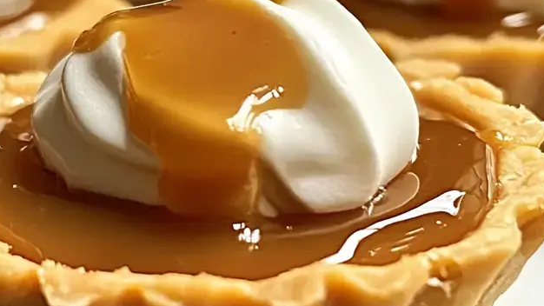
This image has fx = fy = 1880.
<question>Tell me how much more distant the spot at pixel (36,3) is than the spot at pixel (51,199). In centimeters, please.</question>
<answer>Approx. 7.4 cm.</answer>
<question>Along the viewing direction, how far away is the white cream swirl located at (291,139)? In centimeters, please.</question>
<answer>Approx. 21.3 cm.</answer>
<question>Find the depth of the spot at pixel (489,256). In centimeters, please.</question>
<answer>Approx. 20.9 cm.</answer>
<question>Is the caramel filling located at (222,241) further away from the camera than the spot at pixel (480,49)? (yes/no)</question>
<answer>No.</answer>
